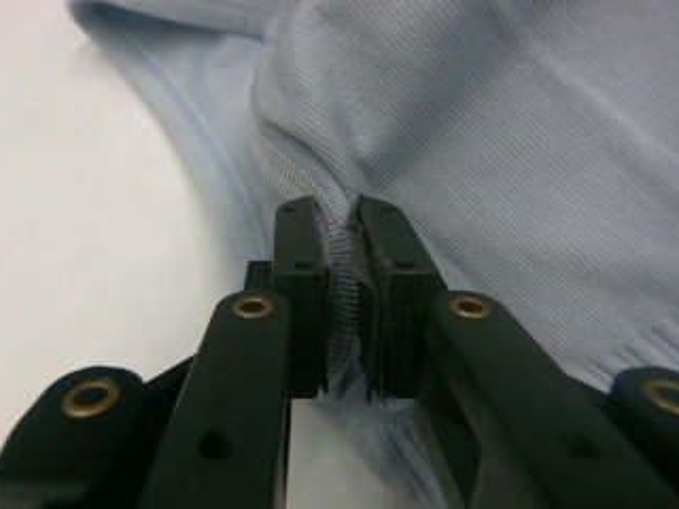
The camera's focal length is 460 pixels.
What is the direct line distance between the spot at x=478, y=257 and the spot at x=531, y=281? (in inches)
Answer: roughly 0.5 inches
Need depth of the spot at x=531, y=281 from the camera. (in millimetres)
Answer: roughly 118 millimetres
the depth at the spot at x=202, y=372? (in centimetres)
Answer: roughly 6.1 centimetres
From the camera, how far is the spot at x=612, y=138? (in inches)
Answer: roughly 5.0 inches
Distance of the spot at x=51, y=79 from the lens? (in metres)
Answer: roughly 0.180 metres
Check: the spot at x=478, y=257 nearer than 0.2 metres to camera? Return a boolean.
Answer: true
